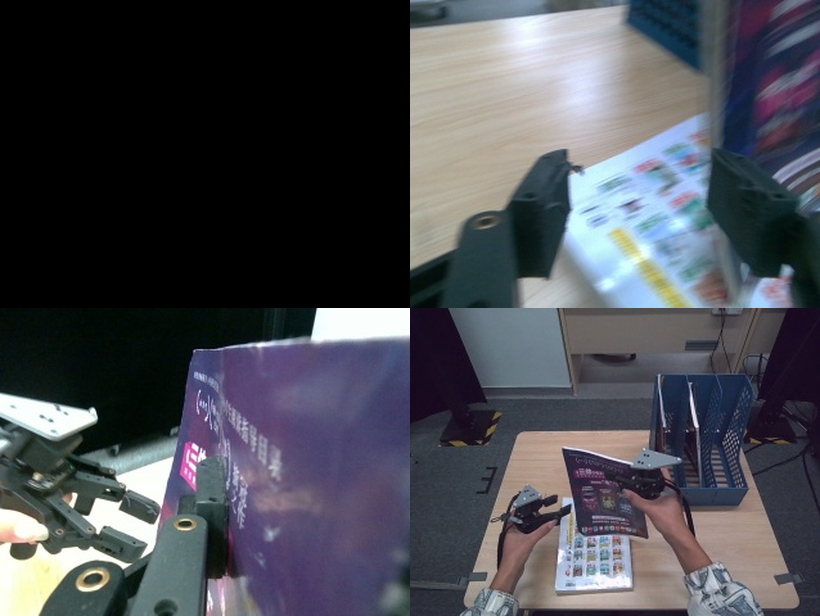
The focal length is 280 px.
Please report the distance between the lens and the point at column 686, row 194. [inches]
Answer: 7.8 inches
Please report the distance between the lens and the point at column 673, row 174. [inches]
Answer: 8.2 inches
Please report the distance between the lens and the point at column 574, row 150. [inches]
Answer: 9.3 inches
Please report the distance between the lens and the point at column 423, row 20. [inches]
Answer: 57.6 inches
Please report the distance between the lens and the point at column 656, row 76. [inches]
Answer: 13.5 inches
Please report the distance between the lens and the point at column 457, row 71. [inches]
Answer: 11.3 inches
How far is the point at column 686, row 98 from me, looking through this camera? [inches]
Answer: 12.6 inches
